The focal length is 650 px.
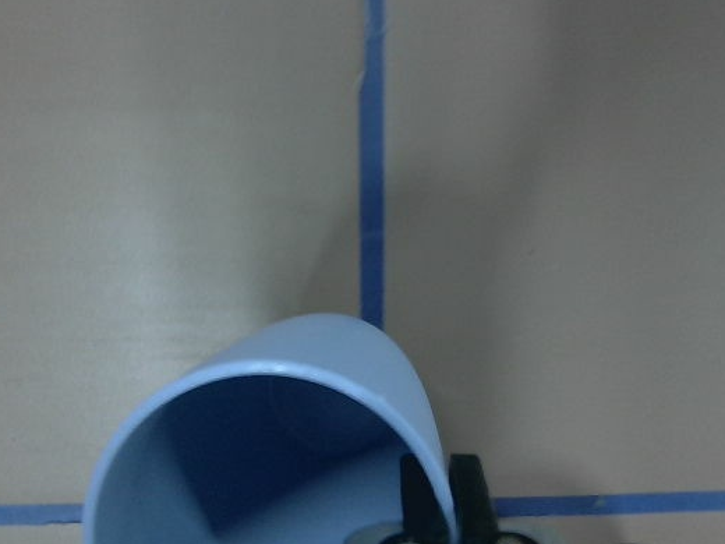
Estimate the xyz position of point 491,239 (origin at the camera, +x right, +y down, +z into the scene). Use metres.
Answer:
(0.055, -0.014, 0.277)

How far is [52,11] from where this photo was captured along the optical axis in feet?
0.837

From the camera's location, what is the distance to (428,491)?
146 millimetres

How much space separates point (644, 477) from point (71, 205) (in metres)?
0.287

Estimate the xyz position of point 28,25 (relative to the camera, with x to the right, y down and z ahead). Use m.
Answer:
(-0.129, -0.095, 0.257)

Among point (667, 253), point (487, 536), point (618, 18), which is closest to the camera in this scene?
point (487, 536)

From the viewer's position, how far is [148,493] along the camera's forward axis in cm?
17.6

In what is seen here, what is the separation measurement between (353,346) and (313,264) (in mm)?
83

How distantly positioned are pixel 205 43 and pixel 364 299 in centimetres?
12.2

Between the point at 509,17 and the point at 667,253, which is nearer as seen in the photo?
the point at 509,17

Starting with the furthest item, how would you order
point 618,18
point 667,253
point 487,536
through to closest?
point 667,253
point 618,18
point 487,536

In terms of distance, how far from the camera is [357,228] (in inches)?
10.90

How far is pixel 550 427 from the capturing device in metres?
0.301

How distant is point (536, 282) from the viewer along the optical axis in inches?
11.09

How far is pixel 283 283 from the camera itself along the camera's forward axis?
11.22 inches

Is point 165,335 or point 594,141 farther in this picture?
point 165,335

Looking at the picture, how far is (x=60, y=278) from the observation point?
0.940 ft

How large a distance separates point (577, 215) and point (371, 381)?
15.1cm

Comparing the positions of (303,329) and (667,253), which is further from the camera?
(667,253)

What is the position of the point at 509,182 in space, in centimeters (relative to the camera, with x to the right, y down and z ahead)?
(6.2, -3.8, 26.9)

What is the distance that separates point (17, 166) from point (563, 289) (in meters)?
0.235

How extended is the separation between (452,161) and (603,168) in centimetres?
6.3

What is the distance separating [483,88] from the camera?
0.849ft
